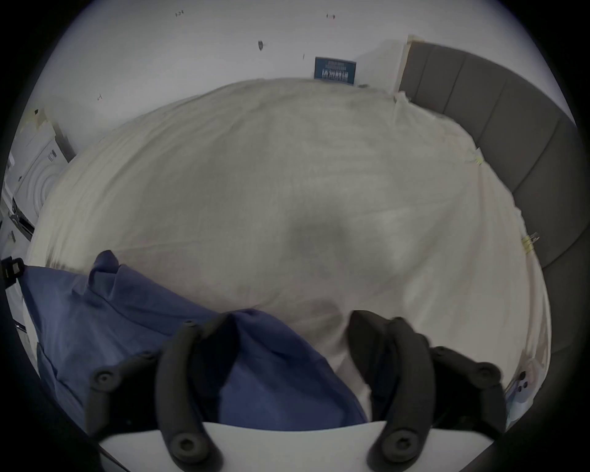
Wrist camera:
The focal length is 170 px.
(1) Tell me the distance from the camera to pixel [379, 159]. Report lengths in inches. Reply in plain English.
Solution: The camera sees pixel [379, 159] at a depth of 7.5 inches.
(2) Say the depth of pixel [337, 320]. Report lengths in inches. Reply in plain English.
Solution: From the viewpoint of this photo, pixel [337, 320] is 4.2 inches away.
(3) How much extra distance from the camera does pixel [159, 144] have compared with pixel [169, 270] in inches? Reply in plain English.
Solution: Pixel [159, 144] sits deeper in the scene than pixel [169, 270], by 4.4 inches.
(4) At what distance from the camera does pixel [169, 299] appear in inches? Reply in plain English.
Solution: The depth of pixel [169, 299] is 4.6 inches.
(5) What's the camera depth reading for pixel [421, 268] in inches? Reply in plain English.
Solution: Judging by eye, pixel [421, 268] is 4.7 inches from the camera.
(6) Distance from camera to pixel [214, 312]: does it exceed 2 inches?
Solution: yep
